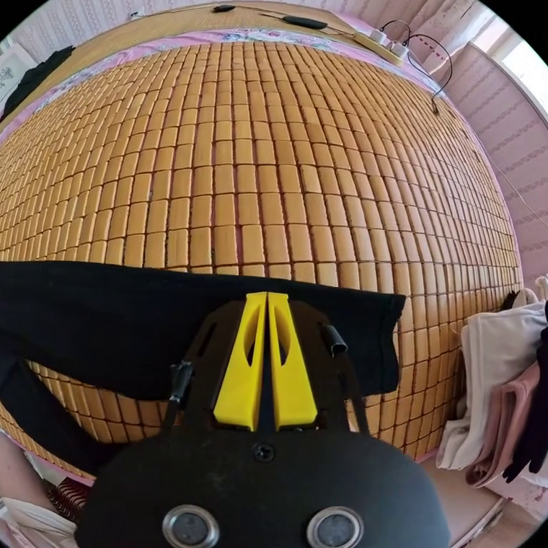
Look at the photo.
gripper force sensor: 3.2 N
Query: Report the depth value at the point at (x=169, y=184). Use millimetres. Roughly is fine.
Result: 206 mm
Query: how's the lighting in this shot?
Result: bright, with daylight from the right
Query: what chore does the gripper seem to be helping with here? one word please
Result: folding
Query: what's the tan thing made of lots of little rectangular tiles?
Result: it's a bamboo mat spread over the bed.
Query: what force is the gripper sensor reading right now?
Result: 3.2 N
Query: What's the camera depth reading for the point at (x=152, y=187)? Use millimetres. Roughly is fine.
Result: 203 mm
Query: Check whether the distance from the camera to the bamboo mat @ (x=242, y=157) is below 400 mm. Yes or no?
Result: Yes
Query: State how much farther from the camera the point at (x=104, y=212) is than the black pants @ (x=98, y=316). Use millimetres. Roughly is fine.
Result: 26 mm
